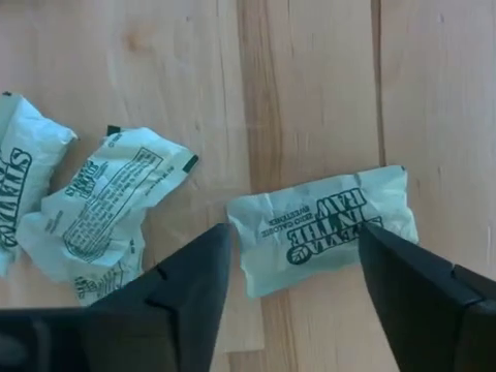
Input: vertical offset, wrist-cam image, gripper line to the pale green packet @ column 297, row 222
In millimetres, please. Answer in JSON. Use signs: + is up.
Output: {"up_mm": 7}
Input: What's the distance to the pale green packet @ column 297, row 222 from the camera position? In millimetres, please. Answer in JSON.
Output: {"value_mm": 106}
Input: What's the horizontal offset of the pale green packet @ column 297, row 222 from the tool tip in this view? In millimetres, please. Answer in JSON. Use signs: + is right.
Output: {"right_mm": -2}
